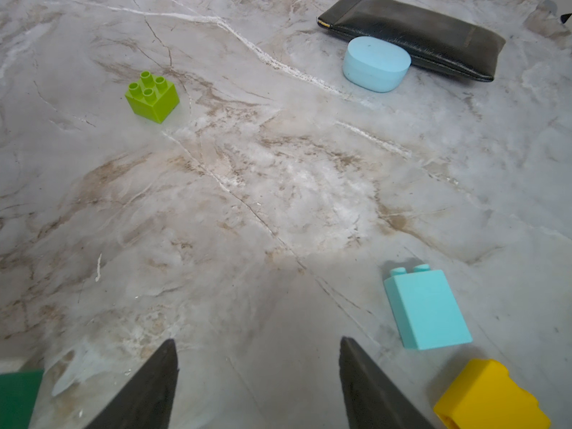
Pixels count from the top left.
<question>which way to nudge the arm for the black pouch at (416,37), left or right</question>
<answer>Should be right.</answer>
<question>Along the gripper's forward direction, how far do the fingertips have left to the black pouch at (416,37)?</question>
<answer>Roughly 0.219 m ahead of the tips.</answer>
